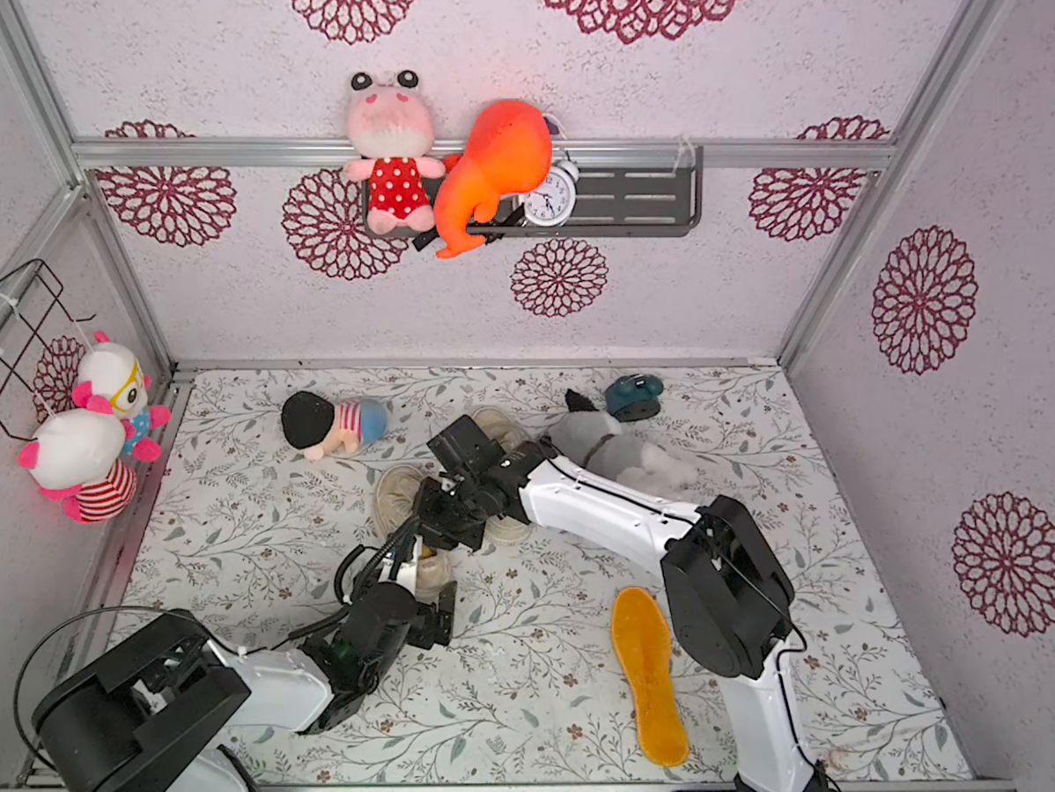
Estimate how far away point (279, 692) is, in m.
0.57
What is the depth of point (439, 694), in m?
0.86
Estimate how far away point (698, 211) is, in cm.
93.1
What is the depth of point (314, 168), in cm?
98.7
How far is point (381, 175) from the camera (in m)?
0.88
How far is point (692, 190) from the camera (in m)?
0.94
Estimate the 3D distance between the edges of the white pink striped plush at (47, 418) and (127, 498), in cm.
15.6
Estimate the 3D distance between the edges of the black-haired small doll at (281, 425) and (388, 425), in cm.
17.3
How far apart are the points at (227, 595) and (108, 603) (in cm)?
17.5
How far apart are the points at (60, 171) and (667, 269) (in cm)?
96.1
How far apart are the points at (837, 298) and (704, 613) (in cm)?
84.2
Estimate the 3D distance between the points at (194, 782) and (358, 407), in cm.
62.1
